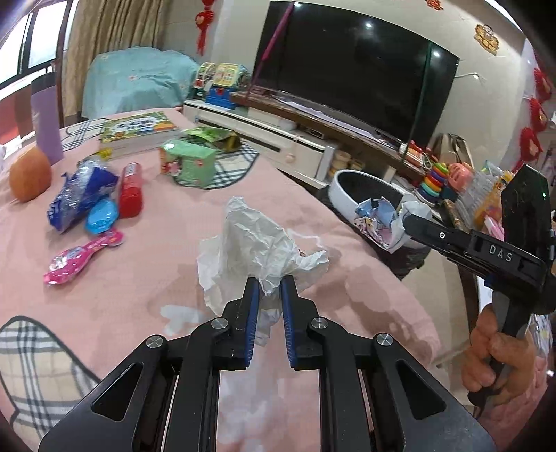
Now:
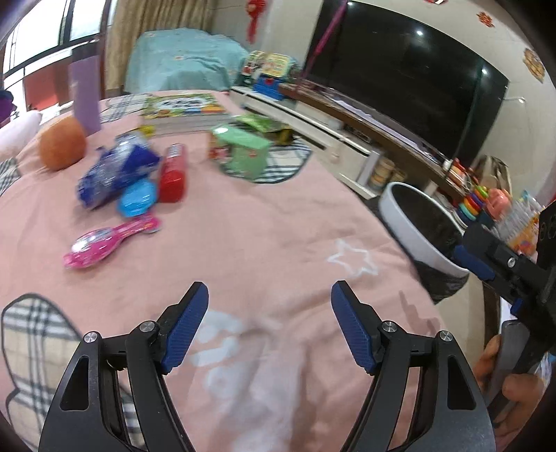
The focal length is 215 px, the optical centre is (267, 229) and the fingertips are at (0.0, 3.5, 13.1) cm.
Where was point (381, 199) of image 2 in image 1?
[330, 187]
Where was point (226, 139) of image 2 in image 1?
[174, 153]
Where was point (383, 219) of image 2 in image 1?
[333, 205]
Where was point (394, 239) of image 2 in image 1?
[345, 222]
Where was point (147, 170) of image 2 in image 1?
[107, 190]
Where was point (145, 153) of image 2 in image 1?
[105, 175]
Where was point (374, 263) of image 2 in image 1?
[327, 246]
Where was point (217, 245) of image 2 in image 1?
[175, 249]
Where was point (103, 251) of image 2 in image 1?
[76, 267]
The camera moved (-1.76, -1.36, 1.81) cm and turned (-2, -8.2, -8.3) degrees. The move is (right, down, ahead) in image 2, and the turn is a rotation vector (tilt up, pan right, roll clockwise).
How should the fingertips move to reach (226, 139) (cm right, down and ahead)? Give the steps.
In image 1: (174, 153)
Lens distortion: too large to triangulate
Depth by eye ≈ 25.5 cm
Right of the camera ≈ -5.3 cm
Down from the camera ≈ -11.5 cm
From the fingertips = (right, down, depth) - fingertips = (-5.3, -11.5, 25.5) - (0.0, 3.5, 13.1) = (-5.3, -15.0, 12.4) cm
Between the fingers? no
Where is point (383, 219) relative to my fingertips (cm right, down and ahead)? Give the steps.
In image 1: (333, 205)
Lens distortion: too large to triangulate
Depth by eye ≈ 27.1 cm
Right of the camera ≈ 16.2 cm
Down from the camera ≈ -1.4 cm
From the fingertips = (right, down, depth) - fingertips = (16.2, -1.4, 27.1) - (0.0, 3.5, 13.1) = (16.2, -4.9, 14.0) cm
Between the fingers? no
